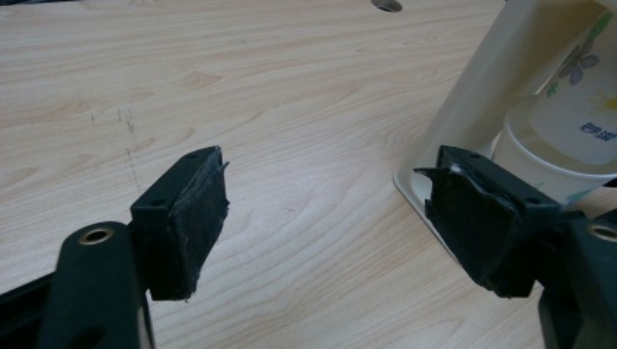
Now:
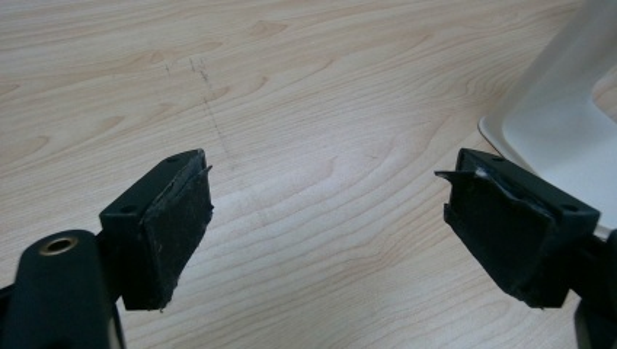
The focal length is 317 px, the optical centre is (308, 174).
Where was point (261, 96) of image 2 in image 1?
[185, 148]
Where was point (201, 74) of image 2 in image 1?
[127, 125]
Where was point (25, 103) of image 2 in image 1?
out of view
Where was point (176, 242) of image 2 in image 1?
on the gripper
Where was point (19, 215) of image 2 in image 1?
out of view
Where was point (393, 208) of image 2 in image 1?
[304, 261]
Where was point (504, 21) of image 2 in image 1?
[425, 77]
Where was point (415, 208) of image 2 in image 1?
[325, 261]
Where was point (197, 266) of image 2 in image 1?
hidden
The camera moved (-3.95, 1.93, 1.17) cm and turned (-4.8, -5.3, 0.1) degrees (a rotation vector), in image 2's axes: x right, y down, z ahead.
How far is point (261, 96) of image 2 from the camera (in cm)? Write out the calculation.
Match in image 1: (185, 148)
Lens distortion: small
Without the rotation = (185, 148) rotated by (4.8, 5.3, -0.1) degrees = (217, 122)
Parallax in x = 217 - 261 = -44 px
Pixels from centre = 217 - 308 = -91 px
Depth = (focal length · move right - pixels from centre · move ahead) / parallax = (317 · (-3.95) - (-91) · 1.17) / (-44) = (-1252.15 - (-106.47)) / (-44) = -1145.68 / (-44) = 26.0 cm
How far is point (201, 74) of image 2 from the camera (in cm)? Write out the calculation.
Match in image 1: (127, 125)
Lens distortion: small
Without the rotation = (127, 125) rotated by (4.8, 5.3, -0.1) degrees = (161, 101)
Parallax in x = 161 - 201 = -40 px
Pixels from centre = 161 - 308 = -147 px
Depth = (focal length · move right - pixels from centre · move ahead) / parallax = (317 · (-3.95) - (-147) · 1.17) / (-40) = (-1252.15 - (-171.99)) / (-40) = -1080.16 / (-40) = 27.0 cm
